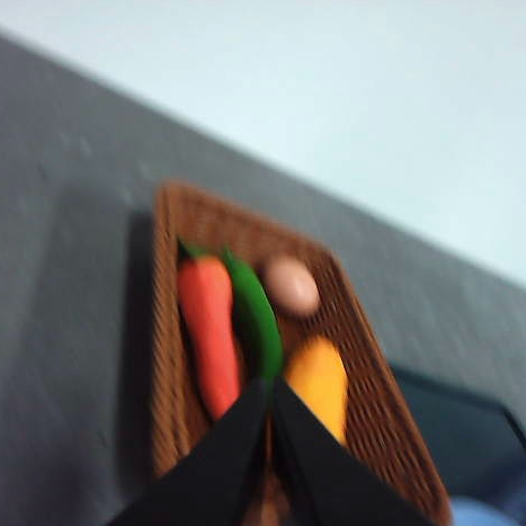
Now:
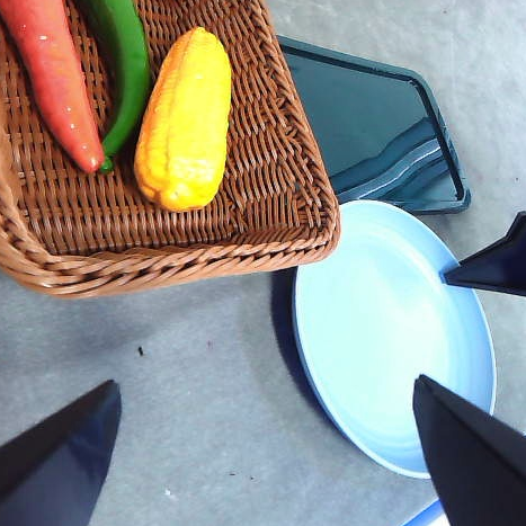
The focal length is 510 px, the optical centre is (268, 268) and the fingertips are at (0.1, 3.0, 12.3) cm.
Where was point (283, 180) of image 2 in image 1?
[393, 467]
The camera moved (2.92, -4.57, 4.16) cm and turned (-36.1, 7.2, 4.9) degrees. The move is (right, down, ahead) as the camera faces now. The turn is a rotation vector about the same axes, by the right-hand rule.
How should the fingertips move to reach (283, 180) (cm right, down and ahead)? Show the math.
Match in image 1: (393, 467)
Lens distortion: small
Without the rotation = (393, 467) rotated by (36.1, -7.2, -4.9) degrees = (324, 125)
Shift in y = 125 - 180 = -55 px
Pixels from centre = 125 - 268 = -143 px
Depth = (focal length · move down - pixels from centre · move ahead) / shift = (510 · (-4.57) - (-143) · 4.16) / (-55) = (-2330.7 - (-594.88)) / (-55) = -1735.82 / (-55) = 31.6 cm
Right of the camera = (x - centre x) · depth / focal length = (283 - 268) · 31.6 / 510 = 0.9 cm
Down from the camera = (y - centre y) · depth / focal length = (180 - 268) · 31.6 / 510 = -5.5 cm
Offset = (right, down, depth) - fingertips = (0.9, -5.5, 31.6) - (0.1, 3.0, 12.3) = (0.8, -8.5, 19.3) cm
Between the fingers? no
